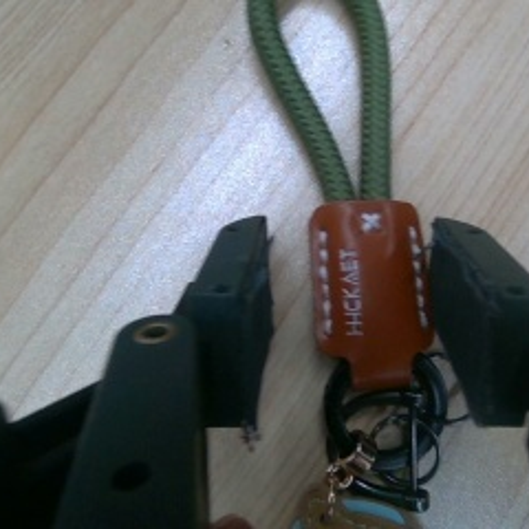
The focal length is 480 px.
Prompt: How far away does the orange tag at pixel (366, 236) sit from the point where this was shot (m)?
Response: Around 0.102 m

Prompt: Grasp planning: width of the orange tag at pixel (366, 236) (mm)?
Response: Around 24 mm

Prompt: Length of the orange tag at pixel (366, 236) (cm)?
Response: Around 4.0 cm

